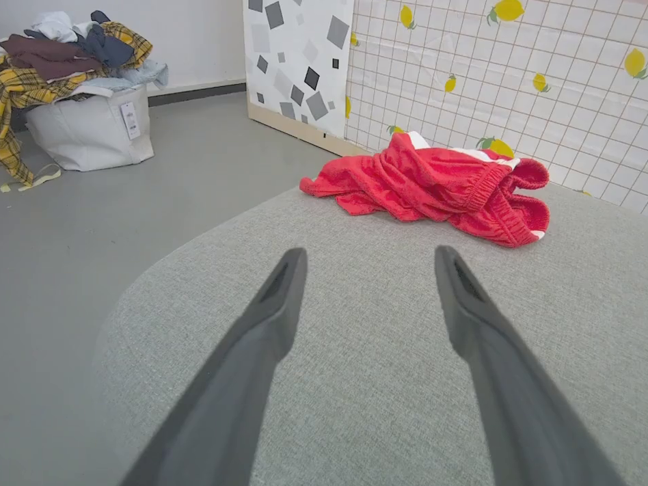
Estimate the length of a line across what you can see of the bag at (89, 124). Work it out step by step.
Real size ≈ 23.5 cm
Edge pixels: (85, 99), (98, 169)
Apparent size = √((98 − 85)² + (169 − 99)²) = 71 px
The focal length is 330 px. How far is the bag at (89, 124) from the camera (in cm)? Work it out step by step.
Distance from the camera = focal length × real size ÷ apparent size = 330 × 23.5 ÷ 71 = 109.2 cm
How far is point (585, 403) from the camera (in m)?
0.20
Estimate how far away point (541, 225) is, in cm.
32.7
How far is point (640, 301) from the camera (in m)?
0.27
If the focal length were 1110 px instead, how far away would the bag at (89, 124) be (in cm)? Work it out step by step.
Distance from the camera = focal length × real size ÷ apparent size = 1110 × 23.5 ÷ 71 = 367.4 cm
